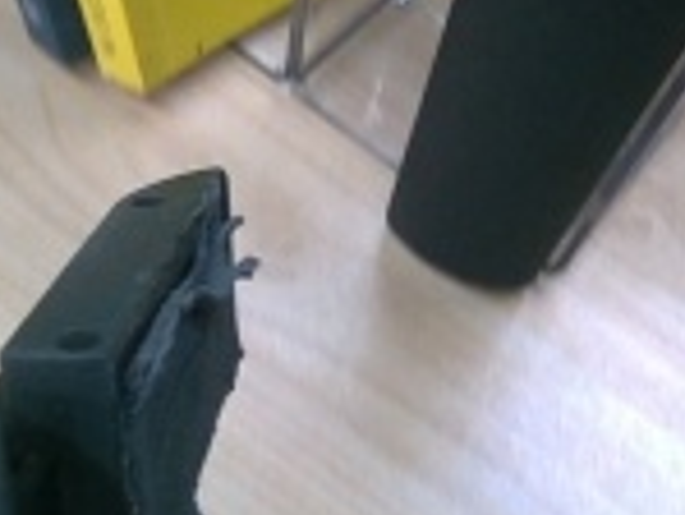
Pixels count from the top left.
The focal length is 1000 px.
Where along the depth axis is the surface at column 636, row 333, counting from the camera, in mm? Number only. 229
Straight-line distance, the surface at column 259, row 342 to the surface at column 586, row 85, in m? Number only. 0.096
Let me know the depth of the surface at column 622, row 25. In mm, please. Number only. 142
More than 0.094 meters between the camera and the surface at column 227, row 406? Yep
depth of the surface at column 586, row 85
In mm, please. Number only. 156
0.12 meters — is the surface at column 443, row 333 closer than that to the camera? Nope
